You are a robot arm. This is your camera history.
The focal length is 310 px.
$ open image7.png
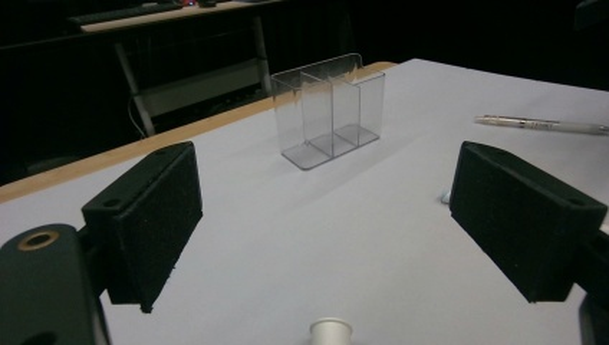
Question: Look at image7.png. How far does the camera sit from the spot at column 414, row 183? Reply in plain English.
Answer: Along the camera's viewing axis, the spot at column 414, row 183 is 0.337 m out.

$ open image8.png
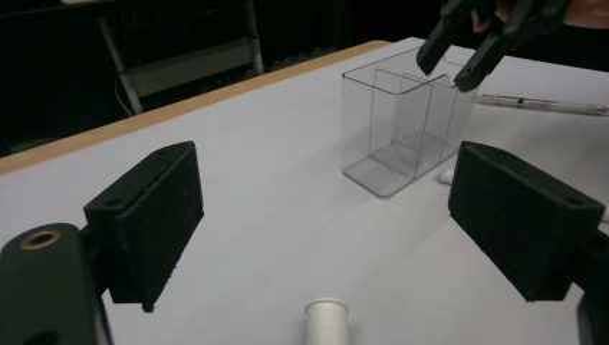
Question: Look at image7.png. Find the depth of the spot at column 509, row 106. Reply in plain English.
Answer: The camera is separated from the spot at column 509, row 106 by 0.471 m.

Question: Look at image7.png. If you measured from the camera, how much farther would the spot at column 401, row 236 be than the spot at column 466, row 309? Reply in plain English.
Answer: The spot at column 401, row 236 sits deeper in the scene than the spot at column 466, row 309, by 0.061 m.

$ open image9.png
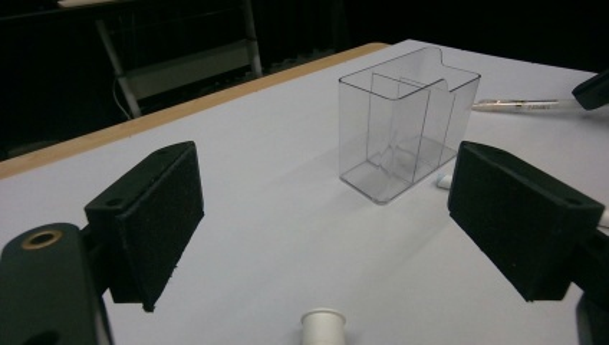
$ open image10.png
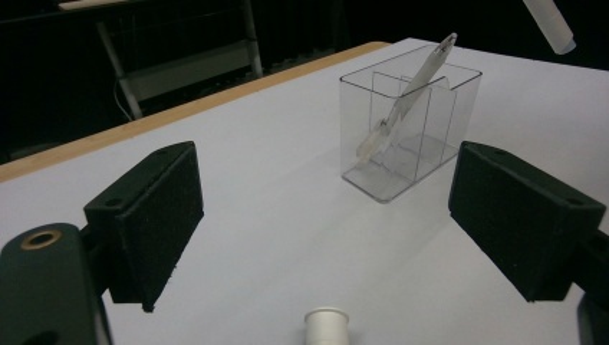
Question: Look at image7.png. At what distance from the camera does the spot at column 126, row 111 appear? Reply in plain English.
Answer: The spot at column 126, row 111 sits 1.672 m from the camera.

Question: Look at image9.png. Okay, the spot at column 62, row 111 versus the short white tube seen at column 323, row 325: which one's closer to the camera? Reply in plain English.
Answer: Depth-wise, of the spot at column 62, row 111 and the short white tube seen at column 323, row 325, the nearer is the short white tube seen at column 323, row 325.

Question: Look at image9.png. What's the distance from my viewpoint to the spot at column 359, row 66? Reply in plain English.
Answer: The camera depth at the spot at column 359, row 66 is 0.583 m.

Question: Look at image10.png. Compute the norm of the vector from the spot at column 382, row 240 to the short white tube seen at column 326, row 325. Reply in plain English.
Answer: The distance from the spot at column 382, row 240 to the short white tube seen at column 326, row 325 is 0.096 m.

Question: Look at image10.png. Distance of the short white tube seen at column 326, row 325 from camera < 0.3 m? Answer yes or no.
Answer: yes

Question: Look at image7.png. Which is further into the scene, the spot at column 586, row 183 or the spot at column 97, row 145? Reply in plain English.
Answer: Between the spot at column 586, row 183 and the spot at column 97, row 145, the one lying at greater depth is the spot at column 97, row 145.

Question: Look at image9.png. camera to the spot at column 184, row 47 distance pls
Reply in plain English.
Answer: The picture puts the spot at column 184, row 47 at a depth of 1.981 m.

